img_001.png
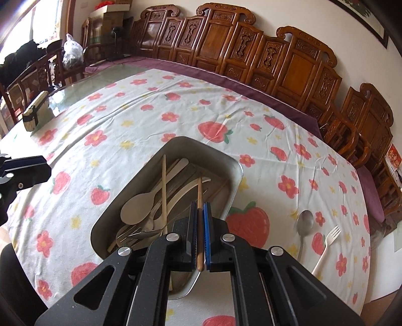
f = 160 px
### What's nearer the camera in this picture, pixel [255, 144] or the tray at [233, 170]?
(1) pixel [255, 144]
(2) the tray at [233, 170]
2

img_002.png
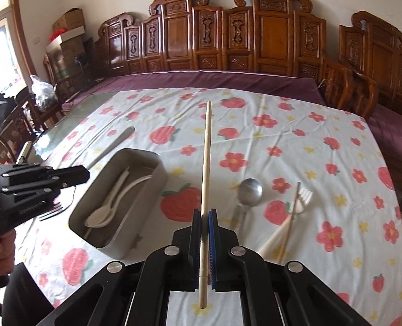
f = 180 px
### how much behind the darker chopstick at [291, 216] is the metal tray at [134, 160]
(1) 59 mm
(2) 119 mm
2

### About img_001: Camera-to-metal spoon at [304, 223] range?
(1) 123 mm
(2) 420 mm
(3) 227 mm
3

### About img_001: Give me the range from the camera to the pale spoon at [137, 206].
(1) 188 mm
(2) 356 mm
1

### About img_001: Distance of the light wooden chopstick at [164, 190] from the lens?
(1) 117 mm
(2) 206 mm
2

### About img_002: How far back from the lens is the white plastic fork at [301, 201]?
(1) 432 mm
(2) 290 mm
2

